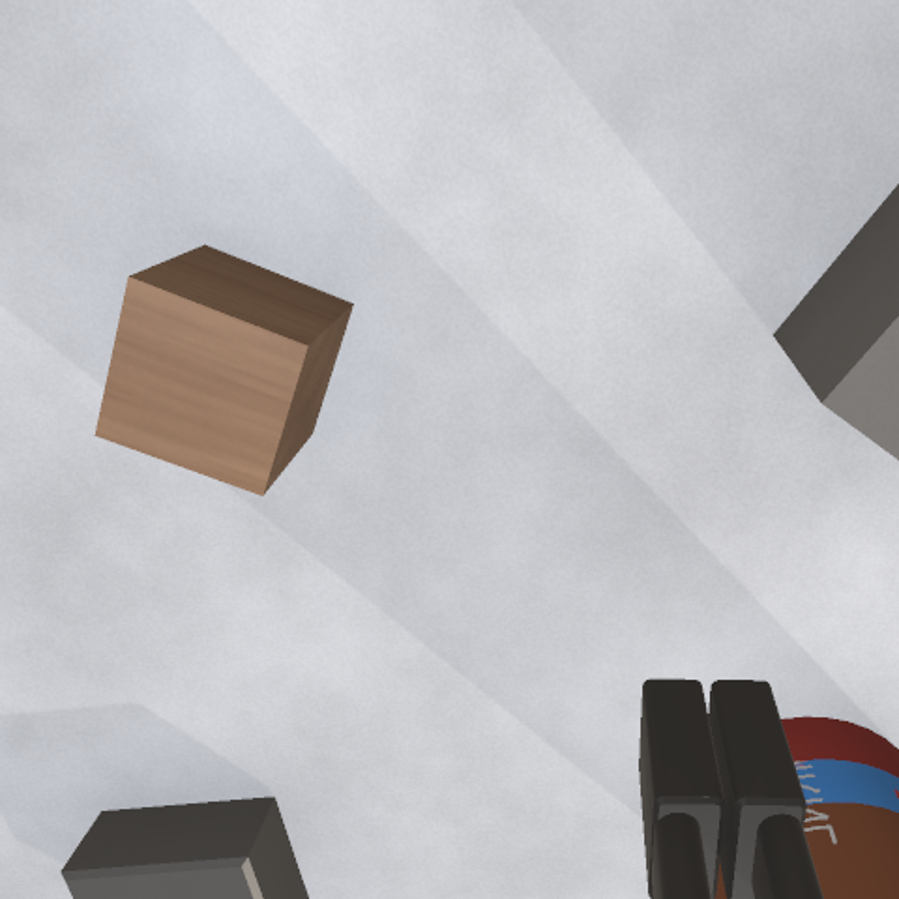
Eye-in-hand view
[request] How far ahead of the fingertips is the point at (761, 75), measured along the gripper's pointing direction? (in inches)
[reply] About 3.7 in, forward only.
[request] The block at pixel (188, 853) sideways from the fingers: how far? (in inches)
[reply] Probably 4.4 in left.
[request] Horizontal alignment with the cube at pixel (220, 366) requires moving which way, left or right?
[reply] Left, I think.
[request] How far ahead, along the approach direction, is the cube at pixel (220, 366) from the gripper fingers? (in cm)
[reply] The cube at pixel (220, 366): 6.4 cm.
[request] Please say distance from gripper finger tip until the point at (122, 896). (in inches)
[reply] Something like 7.4 in.
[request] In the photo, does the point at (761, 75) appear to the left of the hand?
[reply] no
